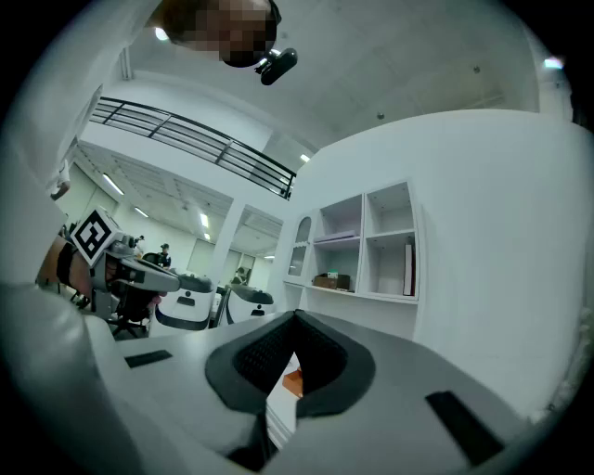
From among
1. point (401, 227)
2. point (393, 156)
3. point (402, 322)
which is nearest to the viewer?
point (402, 322)

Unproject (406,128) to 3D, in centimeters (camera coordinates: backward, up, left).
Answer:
(-85.6, 97.7, -96.1)

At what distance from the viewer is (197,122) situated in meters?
1.659

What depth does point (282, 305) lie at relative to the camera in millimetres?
1162

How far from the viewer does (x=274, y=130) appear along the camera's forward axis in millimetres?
2515

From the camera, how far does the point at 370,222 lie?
2.624 feet

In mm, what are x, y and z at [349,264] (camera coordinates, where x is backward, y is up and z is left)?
(-1008, -201, -390)

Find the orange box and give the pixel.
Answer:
(292, 381)

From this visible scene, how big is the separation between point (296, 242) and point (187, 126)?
9.150ft

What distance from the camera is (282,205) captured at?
2452mm

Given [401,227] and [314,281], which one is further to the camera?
[314,281]

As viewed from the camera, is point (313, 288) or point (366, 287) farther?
point (313, 288)

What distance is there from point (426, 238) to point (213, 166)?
2701 mm

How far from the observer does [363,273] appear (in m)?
0.707

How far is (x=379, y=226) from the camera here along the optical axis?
0.876 m

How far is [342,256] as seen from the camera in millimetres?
1085

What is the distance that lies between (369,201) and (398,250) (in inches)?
14.15

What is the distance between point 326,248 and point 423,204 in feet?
2.434
